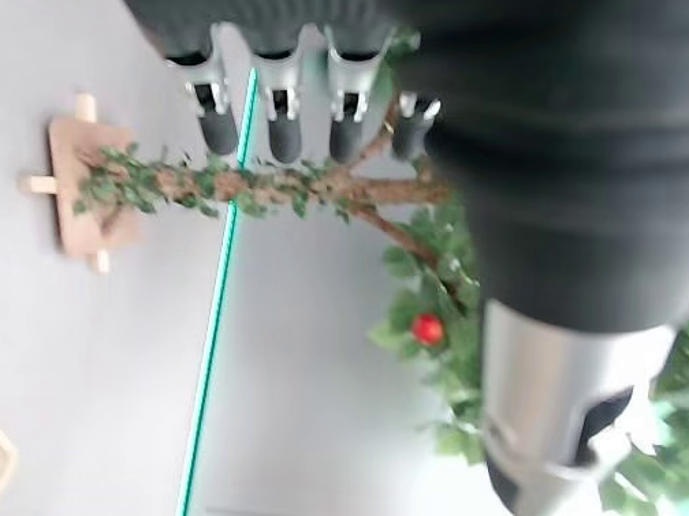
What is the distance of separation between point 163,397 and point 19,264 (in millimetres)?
439

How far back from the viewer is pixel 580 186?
0.056 metres

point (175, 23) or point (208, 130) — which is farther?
point (208, 130)

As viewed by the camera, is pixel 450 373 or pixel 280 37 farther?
pixel 450 373

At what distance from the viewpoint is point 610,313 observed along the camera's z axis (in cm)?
6.4

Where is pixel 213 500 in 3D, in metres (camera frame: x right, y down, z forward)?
(-0.270, 0.503, 0.851)

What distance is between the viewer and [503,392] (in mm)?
81

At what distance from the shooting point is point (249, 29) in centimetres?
8.7

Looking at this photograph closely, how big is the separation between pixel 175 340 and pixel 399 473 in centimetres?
53.7

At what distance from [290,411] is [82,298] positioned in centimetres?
53.2

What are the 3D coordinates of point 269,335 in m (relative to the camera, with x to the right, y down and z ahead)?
(-0.175, 0.183, 0.986)

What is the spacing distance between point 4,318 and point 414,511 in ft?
2.615

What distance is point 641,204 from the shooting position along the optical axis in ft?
0.180

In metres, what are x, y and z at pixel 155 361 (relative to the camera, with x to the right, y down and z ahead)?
(-0.338, 0.185, 0.741)

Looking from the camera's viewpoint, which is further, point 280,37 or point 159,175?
point 159,175

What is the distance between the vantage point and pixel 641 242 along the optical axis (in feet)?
0.189

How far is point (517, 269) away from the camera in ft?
0.222

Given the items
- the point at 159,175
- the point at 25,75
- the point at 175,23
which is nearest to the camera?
the point at 175,23

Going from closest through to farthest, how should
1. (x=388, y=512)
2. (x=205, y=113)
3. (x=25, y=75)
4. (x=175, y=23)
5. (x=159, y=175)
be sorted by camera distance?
1. (x=175, y=23)
2. (x=205, y=113)
3. (x=25, y=75)
4. (x=159, y=175)
5. (x=388, y=512)

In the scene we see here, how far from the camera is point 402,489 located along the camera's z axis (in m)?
0.866

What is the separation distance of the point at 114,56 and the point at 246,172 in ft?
0.857

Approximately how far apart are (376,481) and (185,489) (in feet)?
1.312

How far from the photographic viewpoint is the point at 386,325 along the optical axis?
0.624 metres
